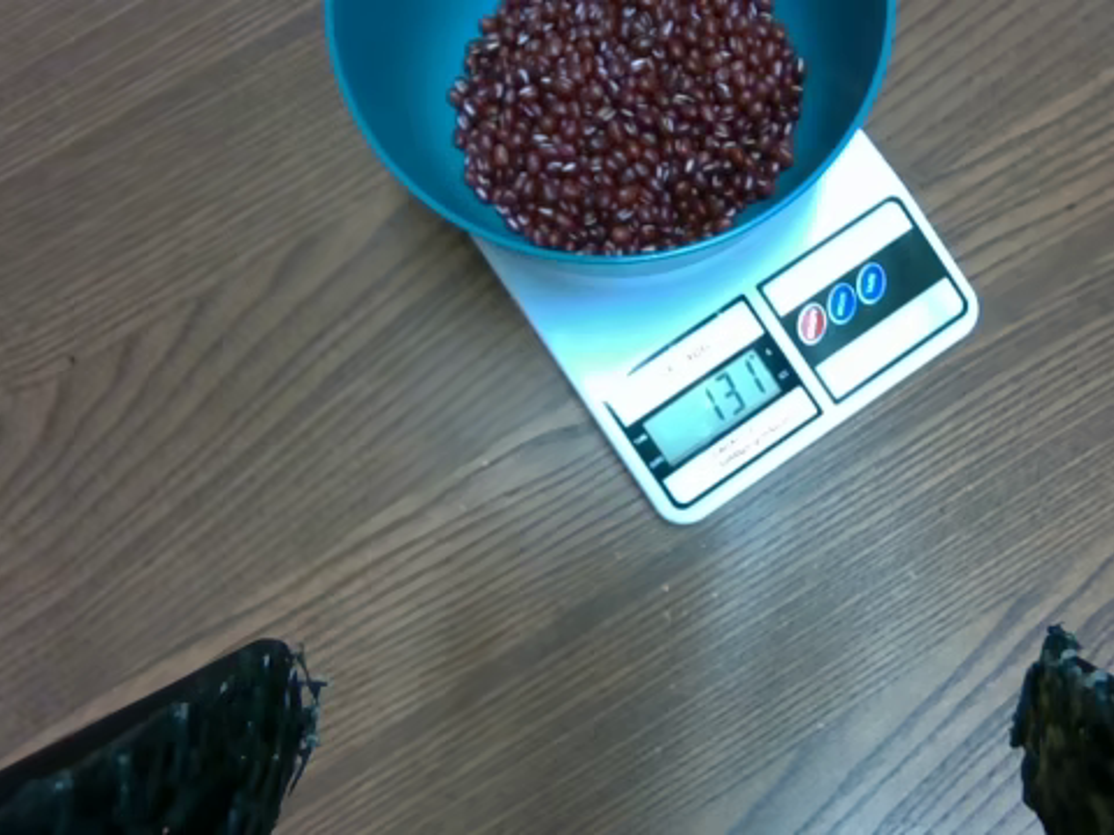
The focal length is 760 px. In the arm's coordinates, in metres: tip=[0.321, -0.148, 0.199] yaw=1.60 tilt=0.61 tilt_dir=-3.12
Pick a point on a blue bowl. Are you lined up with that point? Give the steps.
Blue bowl: pixel (398, 38)
Where the gripper would land if it went straight down: (663, 584)
Offset right in the image ~ -0.091 m
Offset up in the image ~ 0.181 m
Image right, in the arm's axes = (cos(yaw), sin(yaw)) = (cos(1.60), sin(1.60)) = (-0.029, 1.000)
Image up, in the arm's axes = (-sin(yaw), cos(yaw)) = (-1.000, -0.029)
Move = offset right * image right + offset up * image up = -0.091 * (-0.029, 1.000) + 0.181 * (-1.000, -0.029) = (-0.178, -0.096) m
New position = tip + move = (0.321, -0.148) + (-0.178, -0.096) = (0.143, -0.244) m
Distance to move = sqrt((-0.178)**2 + (-0.096)**2) = 0.202 m
Lined up (within 0.02 m)? 0.202 >= 0.02, so no
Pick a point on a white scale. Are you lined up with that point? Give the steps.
White scale: pixel (727, 351)
Where the gripper would land if it went straight down: (663, 584)
Offset right in the image ~ 0.024 m
Offset up in the image ~ 0.089 m
Image right, in the arm's axes = (cos(yaw), sin(yaw)) = (cos(1.60), sin(1.60)) = (-0.029, 1.000)
Image up, in the arm's axes = (-sin(yaw), cos(yaw)) = (-1.000, -0.029)
Move = offset right * image right + offset up * image up = 0.024 * (-0.029, 1.000) + 0.089 * (-1.000, -0.029) = (-0.090, 0.021) m
New position = tip + move = (0.321, -0.148) + (-0.090, 0.021) = (0.231, -0.127) m
Distance to move = sqrt((-0.090)**2 + 0.021**2) = 0.092 m
Lined up (within 0.02 m)? 0.092 >= 0.02, so no
